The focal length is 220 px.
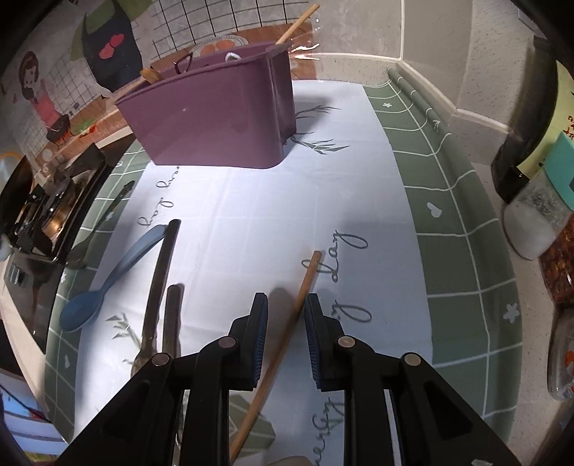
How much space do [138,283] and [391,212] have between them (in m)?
0.216

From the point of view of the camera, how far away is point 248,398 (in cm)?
10.6

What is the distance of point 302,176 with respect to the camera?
0.186 meters

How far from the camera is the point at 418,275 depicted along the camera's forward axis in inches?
5.08

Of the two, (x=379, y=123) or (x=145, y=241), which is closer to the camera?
(x=145, y=241)

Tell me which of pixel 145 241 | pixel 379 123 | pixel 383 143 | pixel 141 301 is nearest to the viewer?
pixel 141 301

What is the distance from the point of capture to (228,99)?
0.452 ft

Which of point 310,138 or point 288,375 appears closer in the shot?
point 288,375

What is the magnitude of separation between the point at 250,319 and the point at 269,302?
0.041 meters

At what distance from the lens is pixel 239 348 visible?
76 millimetres

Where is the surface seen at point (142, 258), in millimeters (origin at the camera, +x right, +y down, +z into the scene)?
(-128, 14, 167)

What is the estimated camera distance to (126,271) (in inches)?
6.45

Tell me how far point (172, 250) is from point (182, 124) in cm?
11.8

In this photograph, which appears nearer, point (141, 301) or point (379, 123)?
point (141, 301)

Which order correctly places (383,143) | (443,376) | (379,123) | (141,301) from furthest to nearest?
(379,123), (383,143), (141,301), (443,376)

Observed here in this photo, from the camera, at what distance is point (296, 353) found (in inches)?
4.63

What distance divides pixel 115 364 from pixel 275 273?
0.521 ft

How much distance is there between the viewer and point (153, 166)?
0.240 metres

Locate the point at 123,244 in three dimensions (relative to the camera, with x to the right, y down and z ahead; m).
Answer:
(-0.167, 0.001, 0.181)

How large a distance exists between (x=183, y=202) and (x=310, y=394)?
192mm

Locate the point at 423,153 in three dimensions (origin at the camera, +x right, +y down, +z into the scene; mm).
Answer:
(142, -93, 182)

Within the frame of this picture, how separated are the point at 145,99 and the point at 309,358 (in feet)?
0.823

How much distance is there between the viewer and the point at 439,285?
0.122 m
